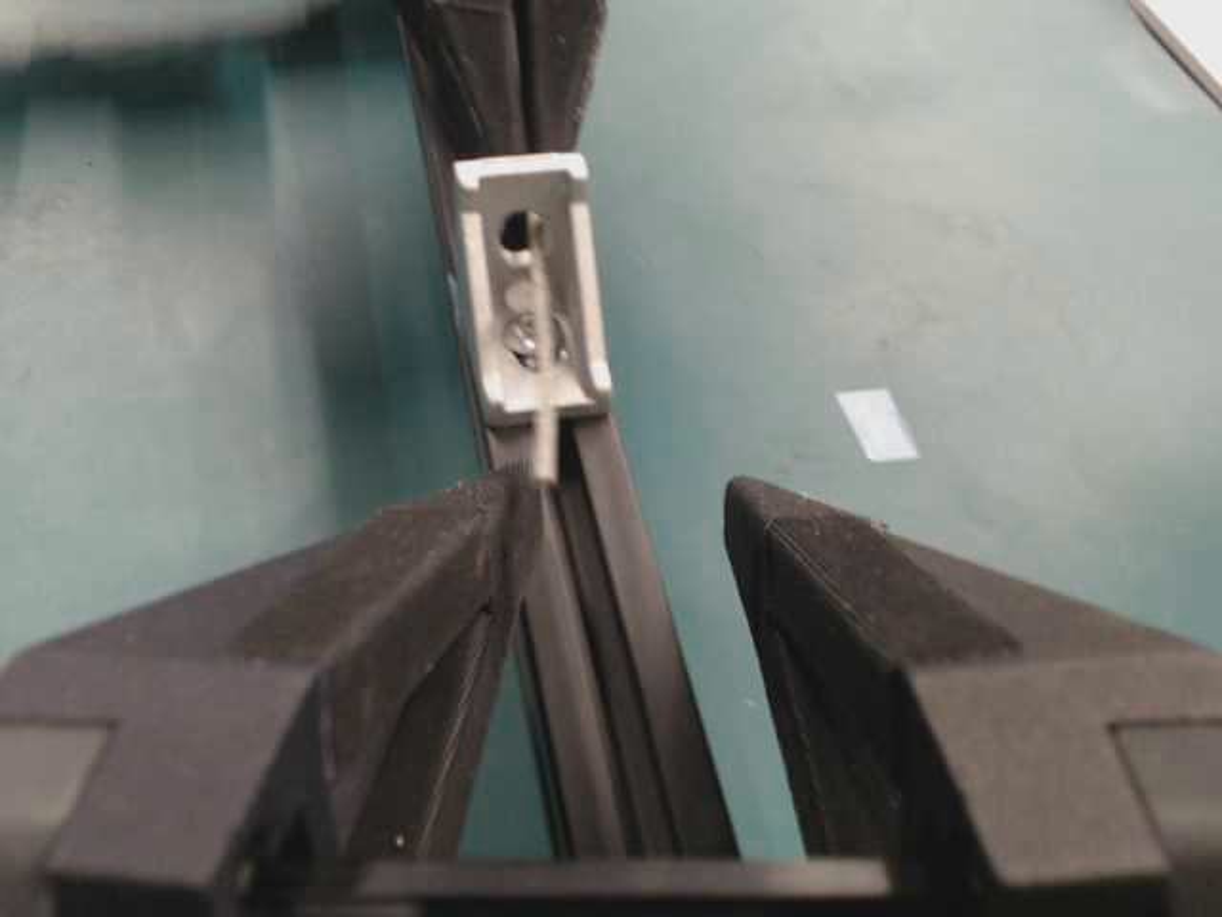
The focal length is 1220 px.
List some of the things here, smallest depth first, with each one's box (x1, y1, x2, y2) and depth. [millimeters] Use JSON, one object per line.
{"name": "silver metal bracket", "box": [454, 153, 613, 426], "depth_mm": 186}
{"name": "small white paper piece", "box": [836, 390, 920, 462], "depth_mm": 236}

